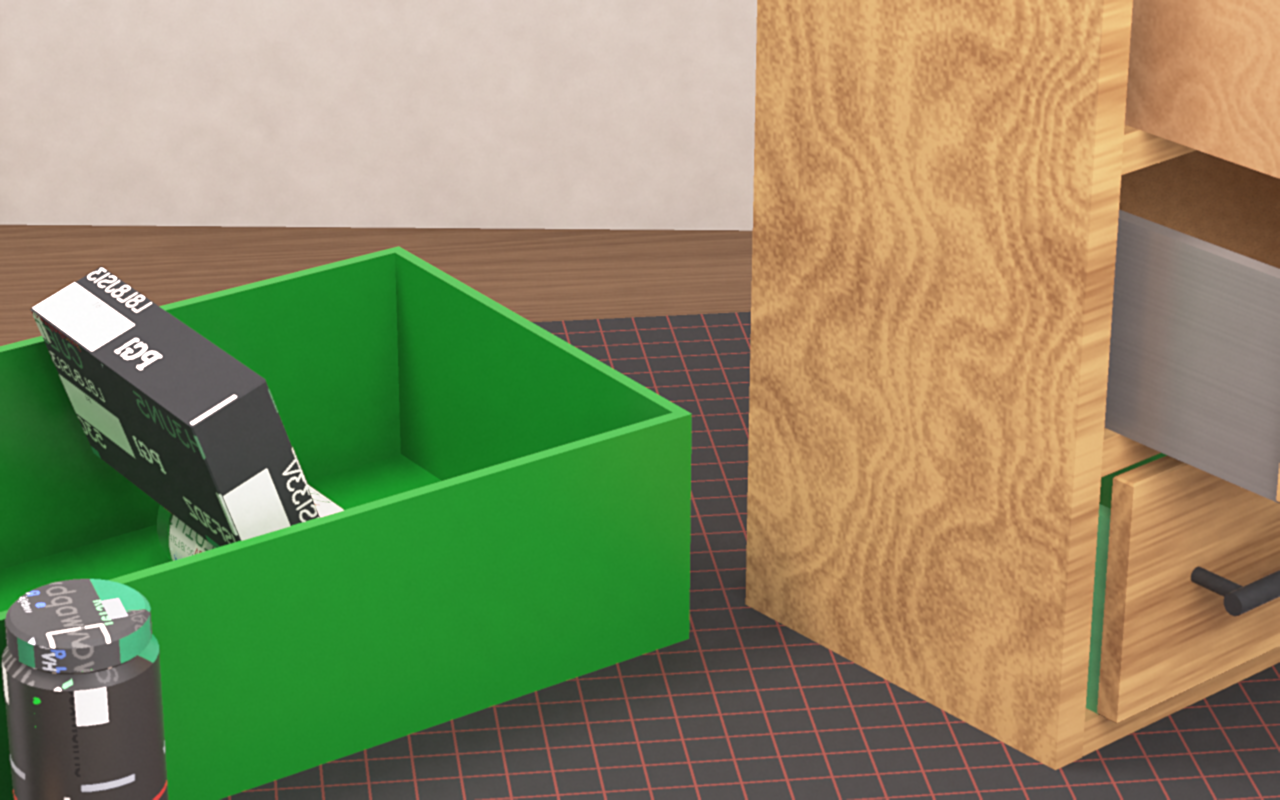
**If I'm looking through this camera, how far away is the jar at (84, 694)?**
1.35 metres

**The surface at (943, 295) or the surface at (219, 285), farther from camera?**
the surface at (219, 285)

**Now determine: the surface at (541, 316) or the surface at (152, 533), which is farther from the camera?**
the surface at (541, 316)

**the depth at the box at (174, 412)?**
1.52 metres

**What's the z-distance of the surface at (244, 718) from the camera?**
1.49 metres

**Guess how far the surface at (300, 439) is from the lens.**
1.78 metres

